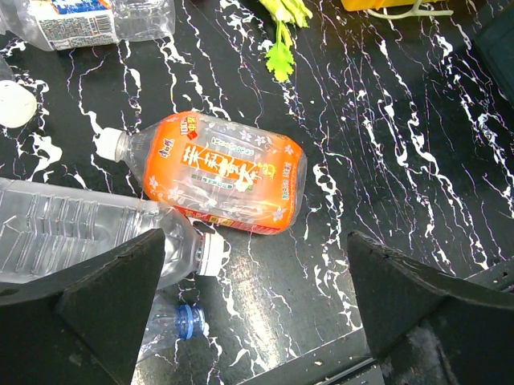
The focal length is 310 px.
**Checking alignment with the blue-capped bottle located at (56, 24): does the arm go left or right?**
left

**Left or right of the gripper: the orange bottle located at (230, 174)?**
left

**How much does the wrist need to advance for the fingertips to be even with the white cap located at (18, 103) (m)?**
0.169 meters

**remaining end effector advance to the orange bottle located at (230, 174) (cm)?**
12.2 centimeters

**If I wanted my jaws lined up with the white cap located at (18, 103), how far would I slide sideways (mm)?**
left by 223 millimeters

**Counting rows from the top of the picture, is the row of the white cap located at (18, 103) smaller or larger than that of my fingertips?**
smaller

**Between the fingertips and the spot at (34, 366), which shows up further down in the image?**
the spot at (34, 366)

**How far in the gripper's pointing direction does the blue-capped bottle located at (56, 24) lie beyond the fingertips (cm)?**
25.0 centimeters

